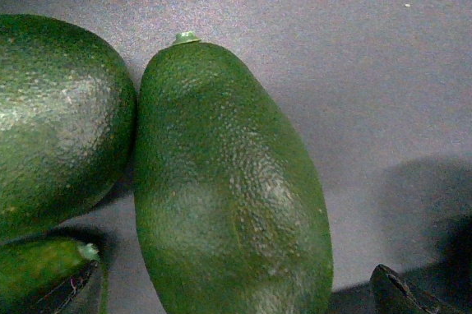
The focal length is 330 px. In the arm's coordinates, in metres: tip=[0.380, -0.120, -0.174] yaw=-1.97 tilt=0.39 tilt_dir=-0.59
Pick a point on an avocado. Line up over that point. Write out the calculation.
Avocado: at (233, 206)
Going straight down, the gripper lands at: (234, 274)
Gap right in the picture ≈ -0.005 m
Gap up in the picture ≈ 0.025 m
Picture right, in the arm's axes = (cos(yaw), sin(yaw)) = (cos(-1.97), sin(-1.97)) = (-0.389, -0.921)
Picture up, in the arm's axes = (-sin(yaw), cos(yaw)) = (0.921, -0.389)
Move = gap right × picture right + gap up × picture up = -0.005 × (-0.389, -0.921) + 0.025 × (0.921, -0.389) = (0.025, -0.005) m
Goal = tip + move = (0.380, -0.120) + (0.025, -0.005) = (0.405, -0.125) m
Distance to move = √(0.025² + (-0.005)²) = 0.025 m
Lined up before the move (within 0.02 m)? 0.025 ≥ 0.02, so no
